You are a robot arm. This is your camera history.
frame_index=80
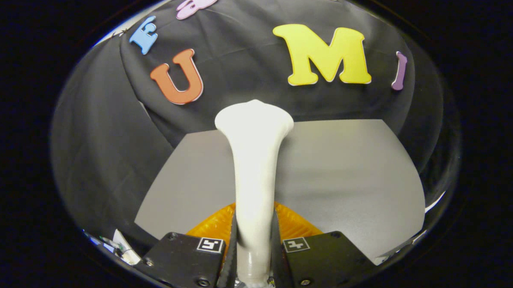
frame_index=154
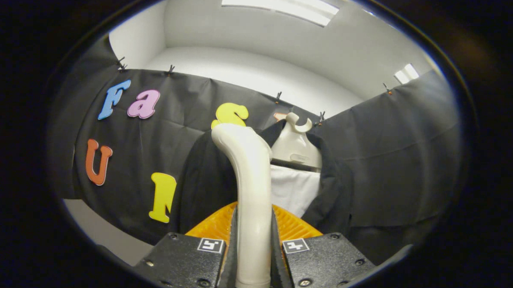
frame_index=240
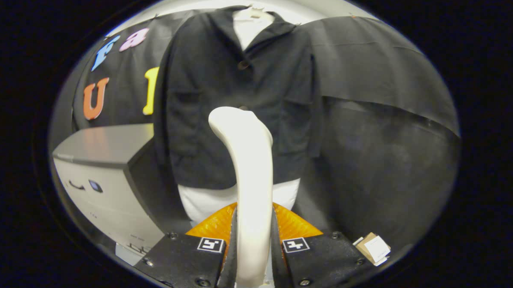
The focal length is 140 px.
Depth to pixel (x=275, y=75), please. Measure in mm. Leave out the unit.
275
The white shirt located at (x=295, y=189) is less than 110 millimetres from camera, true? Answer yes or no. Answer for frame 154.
No
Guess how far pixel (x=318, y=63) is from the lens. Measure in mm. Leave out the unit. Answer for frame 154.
1188
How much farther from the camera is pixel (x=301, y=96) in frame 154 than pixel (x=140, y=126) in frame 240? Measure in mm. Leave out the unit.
764
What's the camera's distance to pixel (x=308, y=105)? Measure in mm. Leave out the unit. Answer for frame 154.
1071
